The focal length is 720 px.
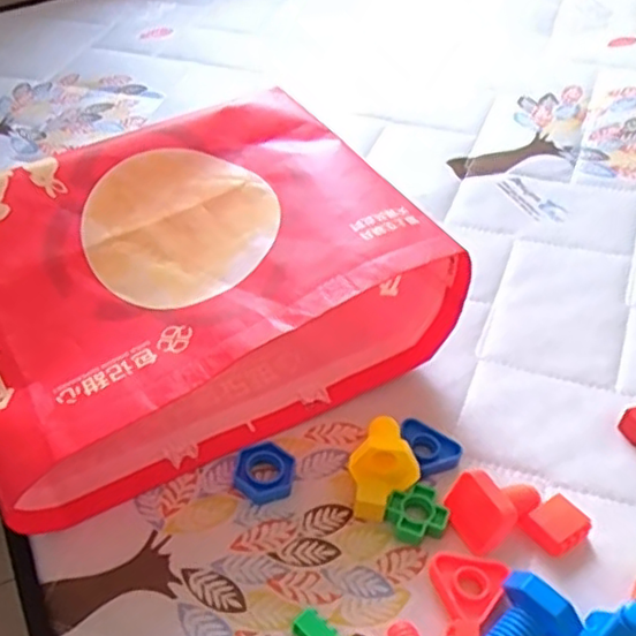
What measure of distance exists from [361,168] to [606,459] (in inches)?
10.77

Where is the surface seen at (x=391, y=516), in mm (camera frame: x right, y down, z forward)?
(48, 132, 479)

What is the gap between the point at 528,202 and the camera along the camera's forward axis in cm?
74.6

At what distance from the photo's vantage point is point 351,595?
0.45 m

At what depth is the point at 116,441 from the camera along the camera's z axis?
19.97 inches

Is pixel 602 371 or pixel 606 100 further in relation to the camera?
pixel 606 100

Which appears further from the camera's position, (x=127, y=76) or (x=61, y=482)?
(x=127, y=76)

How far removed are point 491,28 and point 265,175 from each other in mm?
564

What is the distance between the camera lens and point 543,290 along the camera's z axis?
657 millimetres

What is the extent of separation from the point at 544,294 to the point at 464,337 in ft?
0.30

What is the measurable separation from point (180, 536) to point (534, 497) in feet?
0.77

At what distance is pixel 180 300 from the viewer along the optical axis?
500 mm

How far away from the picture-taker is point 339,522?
0.48 meters

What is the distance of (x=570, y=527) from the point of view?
18.65 inches

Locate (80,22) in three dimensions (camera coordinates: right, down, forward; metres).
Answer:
(-0.325, -0.402, 0.971)

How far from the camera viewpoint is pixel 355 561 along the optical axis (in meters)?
0.46

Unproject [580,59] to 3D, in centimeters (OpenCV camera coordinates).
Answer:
(31.3, -31.2, 94.0)

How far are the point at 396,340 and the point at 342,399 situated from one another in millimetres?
68

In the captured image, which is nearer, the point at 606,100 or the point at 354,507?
the point at 354,507

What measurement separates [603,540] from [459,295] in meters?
0.19

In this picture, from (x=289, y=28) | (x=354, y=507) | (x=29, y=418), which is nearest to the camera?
(x=29, y=418)

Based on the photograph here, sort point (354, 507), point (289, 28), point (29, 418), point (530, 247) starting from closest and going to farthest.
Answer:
point (29, 418)
point (354, 507)
point (530, 247)
point (289, 28)

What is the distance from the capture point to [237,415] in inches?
21.21
